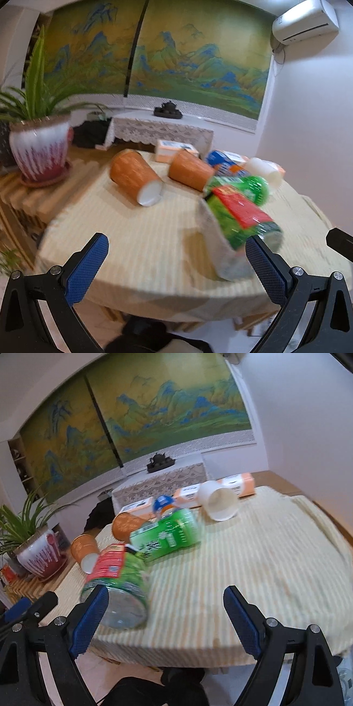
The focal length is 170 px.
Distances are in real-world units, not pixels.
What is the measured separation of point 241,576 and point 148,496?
106.2cm

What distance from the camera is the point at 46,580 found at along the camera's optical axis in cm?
41.6

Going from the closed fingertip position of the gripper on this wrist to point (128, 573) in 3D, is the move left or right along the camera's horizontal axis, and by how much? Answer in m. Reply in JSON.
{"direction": "left", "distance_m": 0.048}

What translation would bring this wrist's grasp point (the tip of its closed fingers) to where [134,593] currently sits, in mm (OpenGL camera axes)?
(-37, -24, -42)

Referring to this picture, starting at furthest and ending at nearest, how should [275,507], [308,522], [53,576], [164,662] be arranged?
[53,576] → [275,507] → [308,522] → [164,662]

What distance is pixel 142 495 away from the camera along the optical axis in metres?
1.191

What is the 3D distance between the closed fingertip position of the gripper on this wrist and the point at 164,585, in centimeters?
12.7

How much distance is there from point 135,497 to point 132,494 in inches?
1.27

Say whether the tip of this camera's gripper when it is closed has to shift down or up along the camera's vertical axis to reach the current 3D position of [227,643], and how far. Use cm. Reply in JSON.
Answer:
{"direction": "down", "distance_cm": 7.4}

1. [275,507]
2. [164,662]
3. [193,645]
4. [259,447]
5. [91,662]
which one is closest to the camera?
[193,645]

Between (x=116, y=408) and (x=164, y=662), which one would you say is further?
(x=116, y=408)

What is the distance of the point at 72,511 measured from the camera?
2142 millimetres

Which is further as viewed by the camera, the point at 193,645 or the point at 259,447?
the point at 259,447

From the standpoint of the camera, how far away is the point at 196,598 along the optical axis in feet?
0.686

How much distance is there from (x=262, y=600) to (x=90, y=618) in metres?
0.186

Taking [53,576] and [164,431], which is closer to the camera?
[53,576]

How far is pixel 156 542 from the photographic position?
0.284 metres

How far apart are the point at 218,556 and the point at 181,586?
80mm

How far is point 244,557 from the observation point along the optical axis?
9.69 inches

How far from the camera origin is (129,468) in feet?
5.855

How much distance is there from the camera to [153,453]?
168.4 centimetres

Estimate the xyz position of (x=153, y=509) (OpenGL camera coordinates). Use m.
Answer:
(-0.057, 0.051, -0.417)

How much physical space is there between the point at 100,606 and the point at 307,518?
385 millimetres

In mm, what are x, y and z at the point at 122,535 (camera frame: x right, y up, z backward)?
(-124, -14, -368)

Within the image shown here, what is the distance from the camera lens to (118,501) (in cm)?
123.8

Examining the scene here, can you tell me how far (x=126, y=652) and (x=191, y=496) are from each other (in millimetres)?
383

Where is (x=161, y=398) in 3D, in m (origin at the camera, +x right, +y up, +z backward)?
(-0.125, 1.357, -1.336)
